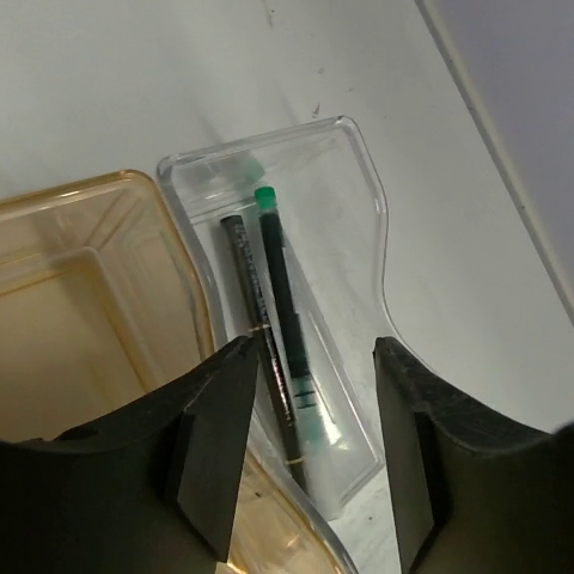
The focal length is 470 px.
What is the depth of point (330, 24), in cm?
26.0
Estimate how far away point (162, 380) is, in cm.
16.8
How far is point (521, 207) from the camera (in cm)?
35.6
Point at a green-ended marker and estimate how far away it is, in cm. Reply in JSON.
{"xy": [303, 388], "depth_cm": 20.6}
